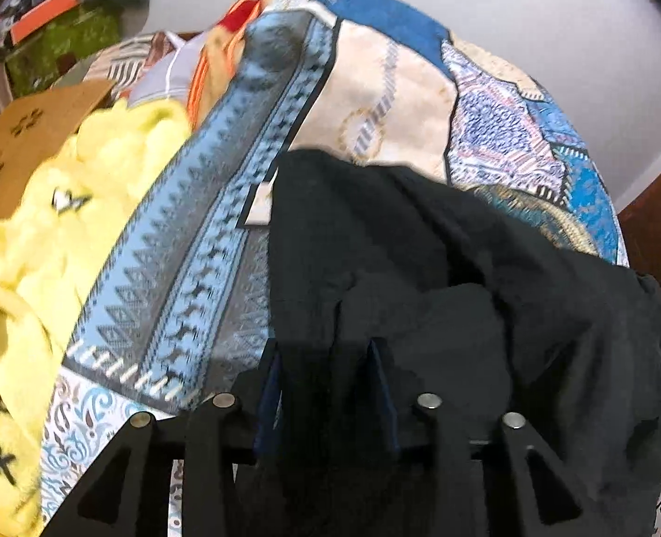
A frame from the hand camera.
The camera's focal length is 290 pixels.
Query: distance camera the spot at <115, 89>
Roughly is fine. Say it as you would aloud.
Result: thirty-five centimetres
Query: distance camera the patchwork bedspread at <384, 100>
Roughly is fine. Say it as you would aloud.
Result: twenty-four centimetres
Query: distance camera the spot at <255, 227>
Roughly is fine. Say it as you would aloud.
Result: twenty-one centimetres
